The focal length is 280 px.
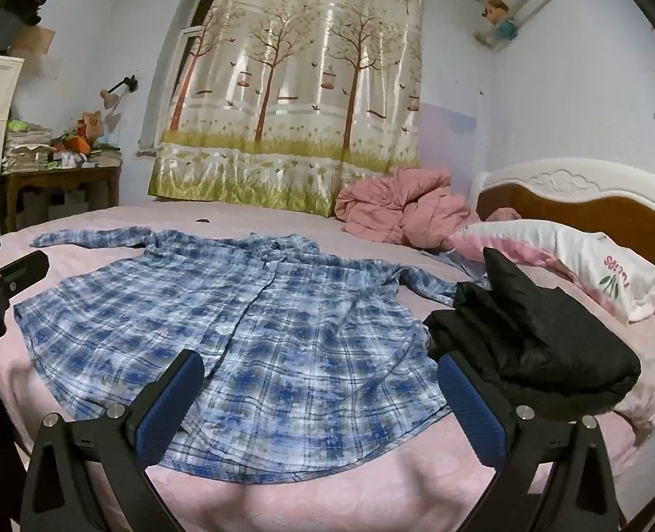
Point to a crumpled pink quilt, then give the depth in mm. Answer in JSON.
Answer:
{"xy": [400, 211], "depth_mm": 1206}

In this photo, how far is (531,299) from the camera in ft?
0.755

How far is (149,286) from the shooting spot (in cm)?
39.4

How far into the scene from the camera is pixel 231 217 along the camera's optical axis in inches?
45.09

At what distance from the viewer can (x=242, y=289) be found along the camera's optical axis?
45.8 centimetres

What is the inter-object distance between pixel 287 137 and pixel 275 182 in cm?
27.5

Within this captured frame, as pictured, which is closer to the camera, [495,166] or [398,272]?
[398,272]

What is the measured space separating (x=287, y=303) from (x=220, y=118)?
4.715 ft

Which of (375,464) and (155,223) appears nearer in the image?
(375,464)

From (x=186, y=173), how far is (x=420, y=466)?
1695 mm

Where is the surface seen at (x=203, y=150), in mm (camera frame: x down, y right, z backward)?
(-687, -721, -1405)

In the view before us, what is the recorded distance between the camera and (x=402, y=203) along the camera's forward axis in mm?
1190

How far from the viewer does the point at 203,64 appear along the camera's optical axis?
1.219 meters

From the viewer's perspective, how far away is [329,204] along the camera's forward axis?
59.35 inches

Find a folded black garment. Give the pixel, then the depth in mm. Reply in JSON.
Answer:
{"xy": [536, 340], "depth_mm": 196}

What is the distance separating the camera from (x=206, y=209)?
1257 mm

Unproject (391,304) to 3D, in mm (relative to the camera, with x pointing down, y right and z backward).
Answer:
(70, 118, -494)

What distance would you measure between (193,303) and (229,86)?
151.3 cm

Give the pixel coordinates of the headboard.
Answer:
(589, 196)

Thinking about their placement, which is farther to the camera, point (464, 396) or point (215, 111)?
point (215, 111)
